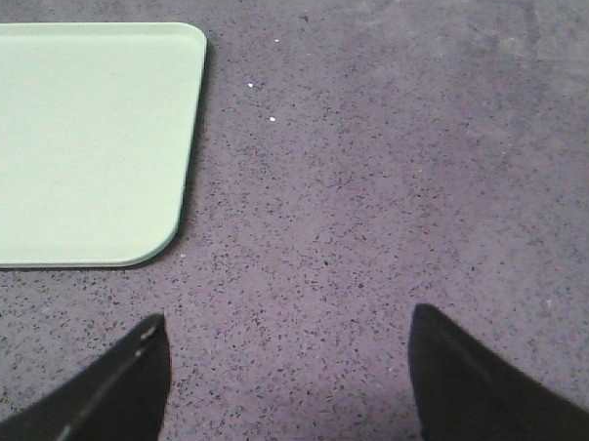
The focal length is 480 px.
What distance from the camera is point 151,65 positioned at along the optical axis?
17.09 inches

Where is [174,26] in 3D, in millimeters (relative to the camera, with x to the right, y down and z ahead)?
(-114, -184, 456)

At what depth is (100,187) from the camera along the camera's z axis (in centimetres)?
34.9

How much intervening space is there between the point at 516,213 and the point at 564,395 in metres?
0.124

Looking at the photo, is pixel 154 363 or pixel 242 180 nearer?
pixel 154 363

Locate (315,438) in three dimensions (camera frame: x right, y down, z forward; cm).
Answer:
(1.1, 11.4, 25.4)

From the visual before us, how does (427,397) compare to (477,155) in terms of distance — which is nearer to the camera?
(427,397)

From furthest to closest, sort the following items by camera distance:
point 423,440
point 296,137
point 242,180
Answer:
point 296,137 > point 242,180 > point 423,440

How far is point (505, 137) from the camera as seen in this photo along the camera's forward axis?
0.385 m

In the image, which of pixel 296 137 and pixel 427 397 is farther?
pixel 296 137

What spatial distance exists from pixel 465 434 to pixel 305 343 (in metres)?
0.202

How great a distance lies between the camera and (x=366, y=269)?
31.3cm

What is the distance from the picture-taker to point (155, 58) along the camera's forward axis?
44.1cm

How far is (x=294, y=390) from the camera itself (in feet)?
0.879

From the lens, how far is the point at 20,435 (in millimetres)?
67

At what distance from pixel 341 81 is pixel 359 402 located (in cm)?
27.5

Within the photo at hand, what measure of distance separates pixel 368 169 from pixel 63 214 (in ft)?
0.729

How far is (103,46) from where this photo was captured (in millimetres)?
451

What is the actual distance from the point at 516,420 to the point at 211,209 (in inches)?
11.39

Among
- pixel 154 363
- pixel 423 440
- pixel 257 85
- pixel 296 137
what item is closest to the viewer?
pixel 154 363

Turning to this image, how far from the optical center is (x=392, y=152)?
0.375 metres

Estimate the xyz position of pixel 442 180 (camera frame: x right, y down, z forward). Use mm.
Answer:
(110, -30, 358)

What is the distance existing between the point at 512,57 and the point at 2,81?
0.455 m
